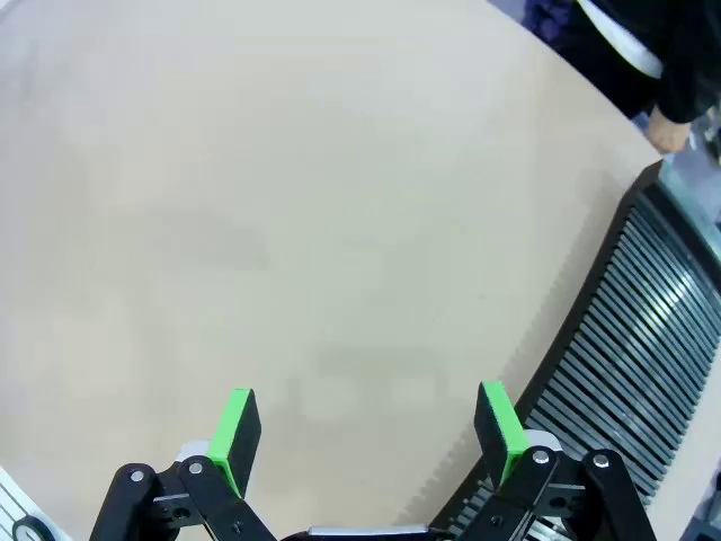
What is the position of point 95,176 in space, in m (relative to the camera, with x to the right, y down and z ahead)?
(-0.195, -0.075, 0.248)

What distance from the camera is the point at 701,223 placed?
0.886 feet

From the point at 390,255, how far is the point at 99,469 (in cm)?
25.8

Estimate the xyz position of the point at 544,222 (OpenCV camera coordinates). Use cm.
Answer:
(14.3, -4.4, 29.4)

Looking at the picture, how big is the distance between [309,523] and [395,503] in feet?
0.200

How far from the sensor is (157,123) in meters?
0.259

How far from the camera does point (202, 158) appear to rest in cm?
26.1

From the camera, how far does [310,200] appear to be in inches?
10.59

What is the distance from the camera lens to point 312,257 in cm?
26.4

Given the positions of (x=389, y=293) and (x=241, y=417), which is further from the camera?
(x=389, y=293)

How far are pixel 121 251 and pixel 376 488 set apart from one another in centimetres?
23.7

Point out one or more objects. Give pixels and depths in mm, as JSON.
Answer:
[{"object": "rack", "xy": [631, 326], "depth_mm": 269}]

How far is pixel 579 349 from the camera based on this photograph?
259 millimetres

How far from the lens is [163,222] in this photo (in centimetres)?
25.2

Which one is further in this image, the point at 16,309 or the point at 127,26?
the point at 127,26

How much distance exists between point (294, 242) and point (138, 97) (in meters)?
0.173

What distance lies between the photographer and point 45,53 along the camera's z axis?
25.0cm
